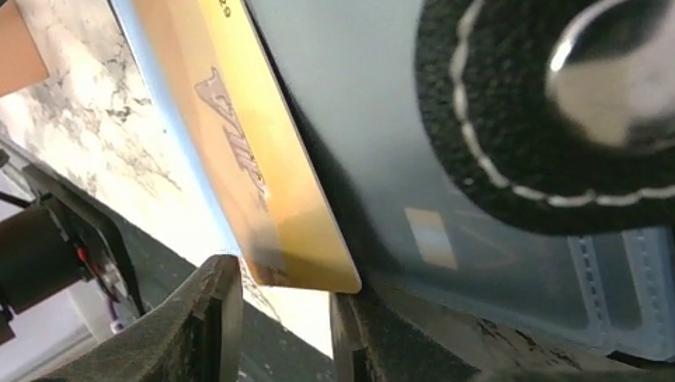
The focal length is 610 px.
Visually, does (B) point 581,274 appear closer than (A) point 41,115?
Yes

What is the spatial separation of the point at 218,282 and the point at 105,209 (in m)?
0.25

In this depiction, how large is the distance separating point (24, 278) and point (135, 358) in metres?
0.35

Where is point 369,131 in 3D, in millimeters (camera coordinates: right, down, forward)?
(5, -10, 104)

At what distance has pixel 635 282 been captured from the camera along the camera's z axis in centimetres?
7.9

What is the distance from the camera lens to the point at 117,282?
0.38 m

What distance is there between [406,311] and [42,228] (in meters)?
0.33

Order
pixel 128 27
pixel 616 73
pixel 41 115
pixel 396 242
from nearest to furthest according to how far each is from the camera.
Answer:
pixel 616 73 < pixel 396 242 < pixel 128 27 < pixel 41 115

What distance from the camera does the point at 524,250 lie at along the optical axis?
3.63 inches

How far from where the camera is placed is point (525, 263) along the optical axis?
93mm

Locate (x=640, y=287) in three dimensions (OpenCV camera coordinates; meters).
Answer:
(0.038, 0.012, 0.079)

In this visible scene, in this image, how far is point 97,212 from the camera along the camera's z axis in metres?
0.36

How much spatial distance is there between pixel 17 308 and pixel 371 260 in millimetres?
346

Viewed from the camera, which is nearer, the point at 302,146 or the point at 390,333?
the point at 390,333

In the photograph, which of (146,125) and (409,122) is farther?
(146,125)

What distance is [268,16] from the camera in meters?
0.11

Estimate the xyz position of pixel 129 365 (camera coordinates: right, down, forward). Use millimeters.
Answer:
(-28, 24, 81)

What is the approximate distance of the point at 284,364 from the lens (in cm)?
22.3

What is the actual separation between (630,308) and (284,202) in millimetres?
71

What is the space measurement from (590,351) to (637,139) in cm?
6.3

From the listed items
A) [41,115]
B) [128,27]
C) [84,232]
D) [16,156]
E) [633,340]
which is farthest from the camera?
[16,156]

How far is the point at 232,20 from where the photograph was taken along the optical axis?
11.5 cm

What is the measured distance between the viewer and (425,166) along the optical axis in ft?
0.32
